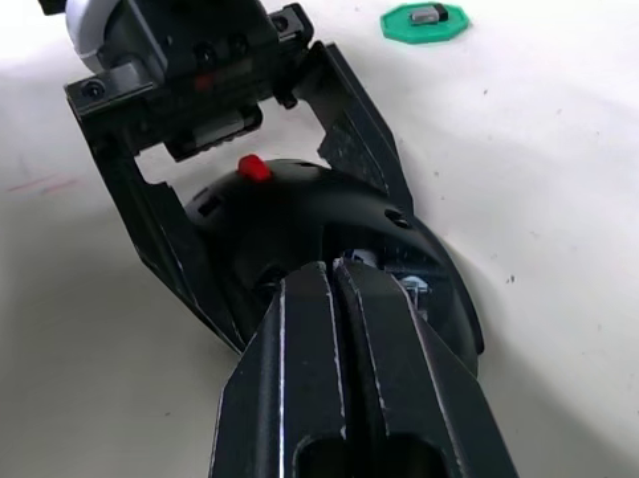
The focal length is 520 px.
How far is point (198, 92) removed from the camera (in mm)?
153

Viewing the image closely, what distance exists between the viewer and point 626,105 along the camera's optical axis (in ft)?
0.72

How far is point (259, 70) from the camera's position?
16.2cm

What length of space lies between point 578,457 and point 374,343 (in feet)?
0.27

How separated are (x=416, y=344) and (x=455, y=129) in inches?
6.51

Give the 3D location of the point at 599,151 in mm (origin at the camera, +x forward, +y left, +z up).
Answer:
(199, -103, 32)

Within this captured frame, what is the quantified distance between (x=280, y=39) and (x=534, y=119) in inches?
4.58

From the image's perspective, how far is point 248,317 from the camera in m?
0.13

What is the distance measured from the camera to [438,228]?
177 mm

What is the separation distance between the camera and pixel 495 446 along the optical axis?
60 millimetres

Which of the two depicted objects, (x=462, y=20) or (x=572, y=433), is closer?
(x=572, y=433)

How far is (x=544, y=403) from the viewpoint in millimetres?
131

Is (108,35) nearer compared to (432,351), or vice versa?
(432,351)

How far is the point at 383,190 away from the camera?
161mm

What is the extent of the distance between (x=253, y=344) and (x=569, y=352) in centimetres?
10.4

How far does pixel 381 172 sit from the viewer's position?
162mm

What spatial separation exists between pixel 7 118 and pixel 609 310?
0.948 ft

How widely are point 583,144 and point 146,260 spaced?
16.4 centimetres

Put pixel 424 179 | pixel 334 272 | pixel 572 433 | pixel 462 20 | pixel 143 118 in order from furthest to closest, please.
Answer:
pixel 462 20 > pixel 424 179 > pixel 143 118 > pixel 572 433 > pixel 334 272

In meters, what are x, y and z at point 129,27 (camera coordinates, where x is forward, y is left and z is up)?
(0.147, 0.055, 0.061)

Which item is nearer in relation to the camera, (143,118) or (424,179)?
(143,118)

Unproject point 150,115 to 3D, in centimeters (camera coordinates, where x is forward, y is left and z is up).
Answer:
(15.1, 5.0, 3.6)

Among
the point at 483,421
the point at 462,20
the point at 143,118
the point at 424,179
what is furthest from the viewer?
the point at 462,20
